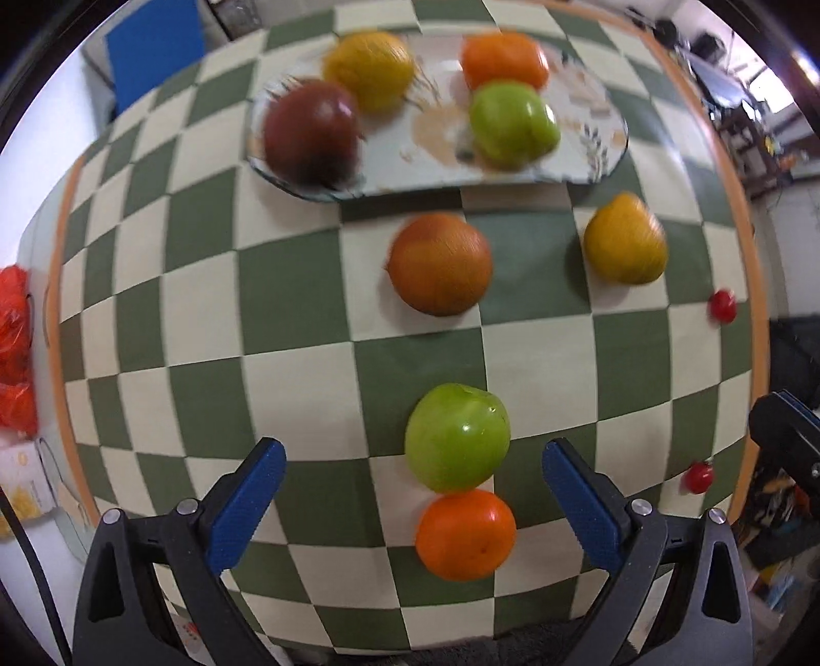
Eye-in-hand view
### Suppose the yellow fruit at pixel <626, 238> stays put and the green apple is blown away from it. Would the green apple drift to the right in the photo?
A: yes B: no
B

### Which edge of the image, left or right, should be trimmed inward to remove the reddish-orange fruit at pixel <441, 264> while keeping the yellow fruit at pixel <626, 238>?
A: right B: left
B

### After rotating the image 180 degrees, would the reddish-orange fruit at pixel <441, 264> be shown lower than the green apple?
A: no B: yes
B

